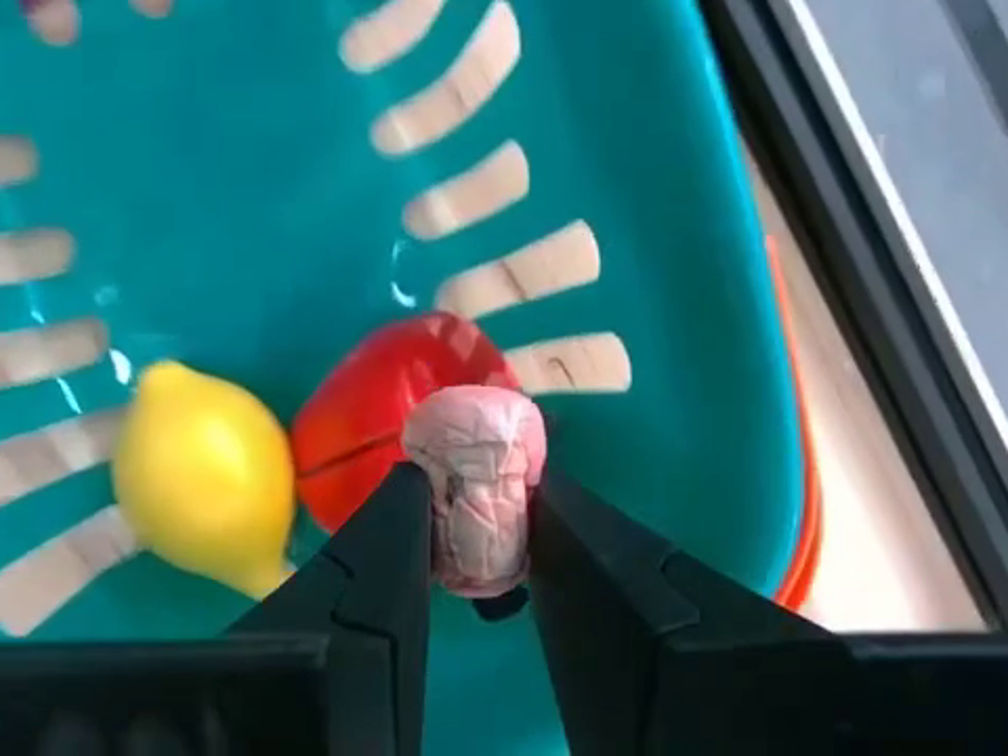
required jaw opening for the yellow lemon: 45 millimetres
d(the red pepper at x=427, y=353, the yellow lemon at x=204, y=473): 60 millimetres
